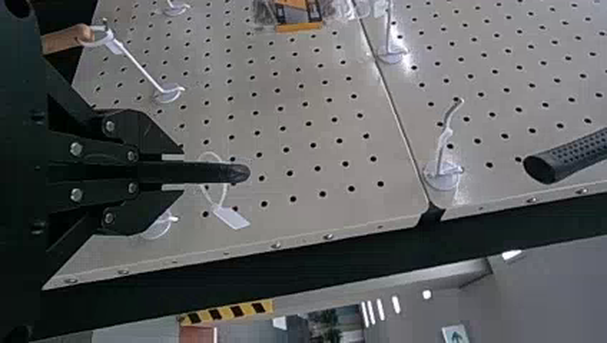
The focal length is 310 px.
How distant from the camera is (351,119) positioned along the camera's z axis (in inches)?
13.71

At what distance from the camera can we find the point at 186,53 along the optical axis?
42.6 cm

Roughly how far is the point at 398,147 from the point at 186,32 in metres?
0.349

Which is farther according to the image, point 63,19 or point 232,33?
point 63,19

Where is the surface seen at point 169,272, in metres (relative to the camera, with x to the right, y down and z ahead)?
(-0.139, 0.103, 0.310)

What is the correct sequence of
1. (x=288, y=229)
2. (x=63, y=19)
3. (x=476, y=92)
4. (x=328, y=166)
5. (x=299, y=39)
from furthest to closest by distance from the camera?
(x=63, y=19) → (x=299, y=39) → (x=476, y=92) → (x=328, y=166) → (x=288, y=229)

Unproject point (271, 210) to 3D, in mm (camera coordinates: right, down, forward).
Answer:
(-36, 40, 304)

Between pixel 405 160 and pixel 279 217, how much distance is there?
0.140 meters

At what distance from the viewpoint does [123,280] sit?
12.11 inches

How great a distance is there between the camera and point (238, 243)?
11.43 inches

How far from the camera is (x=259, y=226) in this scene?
29.6cm

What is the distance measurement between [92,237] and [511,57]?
505 millimetres

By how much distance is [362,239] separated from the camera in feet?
1.022

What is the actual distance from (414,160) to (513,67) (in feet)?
0.587

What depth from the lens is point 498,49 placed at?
379 mm

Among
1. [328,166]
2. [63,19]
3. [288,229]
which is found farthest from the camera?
[63,19]

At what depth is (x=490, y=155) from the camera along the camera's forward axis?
1.024 feet

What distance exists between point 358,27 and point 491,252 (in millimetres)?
320

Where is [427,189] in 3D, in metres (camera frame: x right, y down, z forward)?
(0.115, 0.019, 0.301)

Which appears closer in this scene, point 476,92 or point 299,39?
point 476,92

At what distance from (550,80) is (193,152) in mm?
409

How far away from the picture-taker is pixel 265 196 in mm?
312

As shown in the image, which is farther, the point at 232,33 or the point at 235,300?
the point at 232,33
